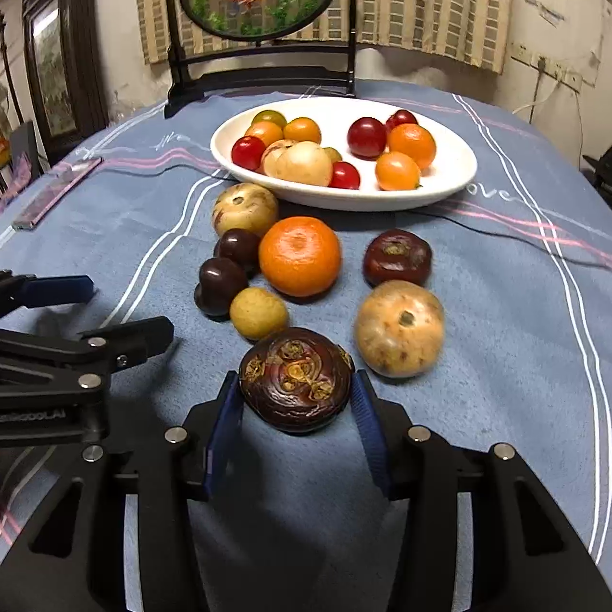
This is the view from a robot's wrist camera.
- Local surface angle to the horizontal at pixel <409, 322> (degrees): 7
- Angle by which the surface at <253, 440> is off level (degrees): 0
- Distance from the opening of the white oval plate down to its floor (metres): 0.029
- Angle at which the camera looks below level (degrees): 54
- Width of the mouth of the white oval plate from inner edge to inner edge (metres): 0.244
